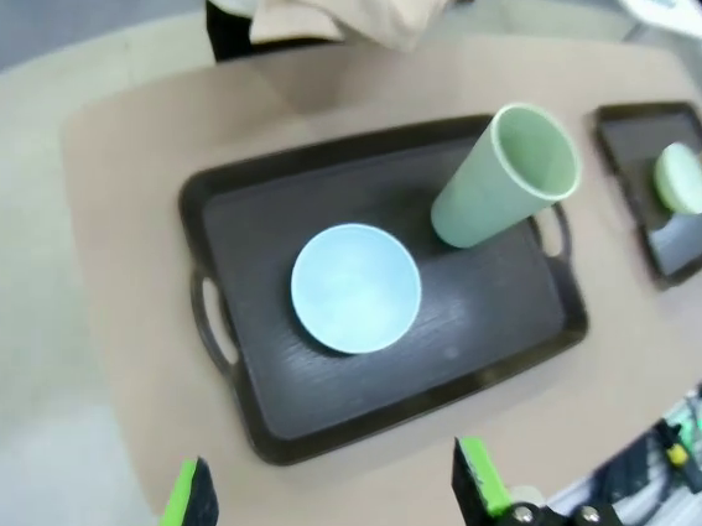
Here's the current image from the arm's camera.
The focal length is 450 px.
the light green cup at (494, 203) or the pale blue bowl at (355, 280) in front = light green cup
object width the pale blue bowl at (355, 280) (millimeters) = 120
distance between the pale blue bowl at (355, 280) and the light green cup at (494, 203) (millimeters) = 145
